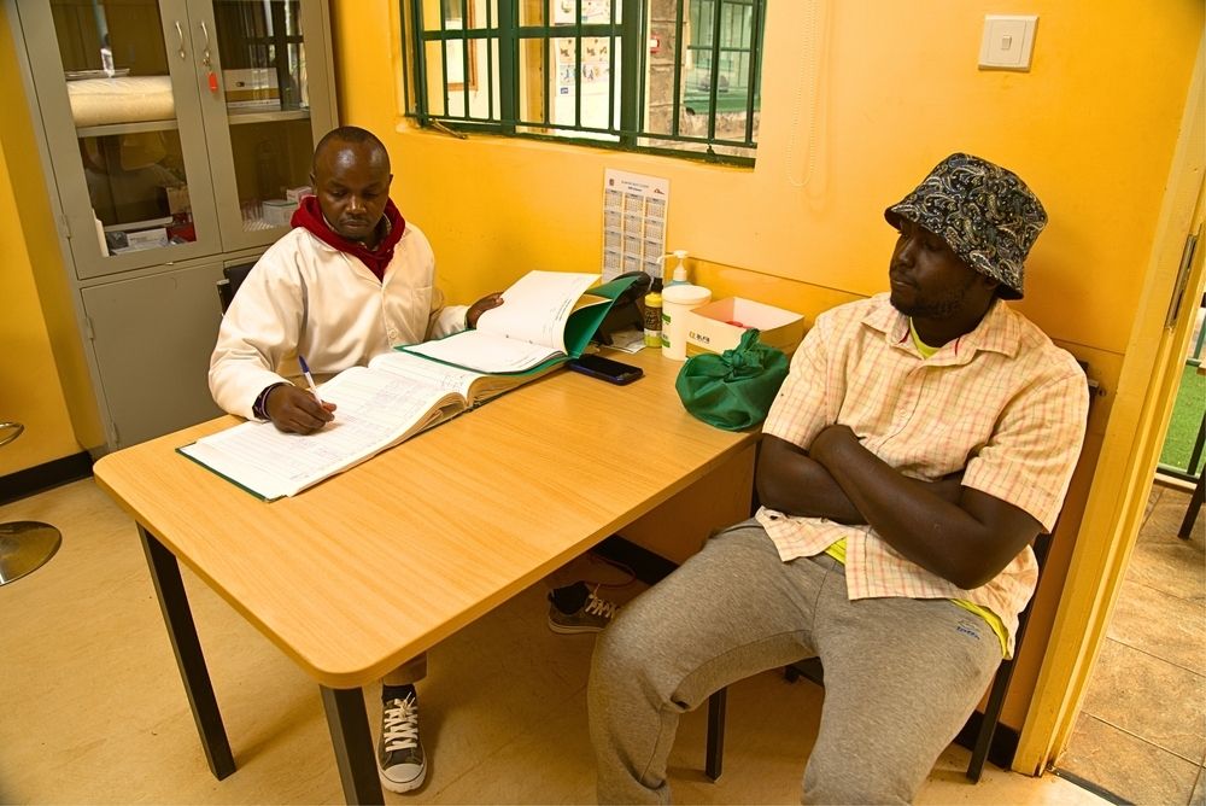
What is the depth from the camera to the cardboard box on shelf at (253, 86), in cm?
273.6
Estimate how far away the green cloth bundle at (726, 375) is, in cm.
164.6
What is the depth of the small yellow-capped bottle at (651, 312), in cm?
203.1
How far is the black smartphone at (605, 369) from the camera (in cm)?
186.5
